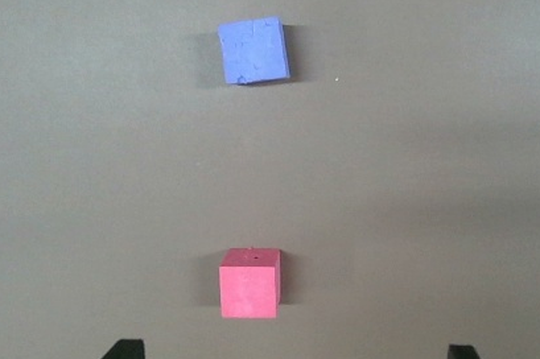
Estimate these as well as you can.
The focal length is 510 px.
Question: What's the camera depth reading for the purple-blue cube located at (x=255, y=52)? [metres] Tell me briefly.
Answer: 0.503 m, roughly.

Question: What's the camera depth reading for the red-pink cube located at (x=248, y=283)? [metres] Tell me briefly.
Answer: 0.551 m, roughly.

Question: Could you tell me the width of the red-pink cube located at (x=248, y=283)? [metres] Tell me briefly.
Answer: Best guess: 0.067 m.

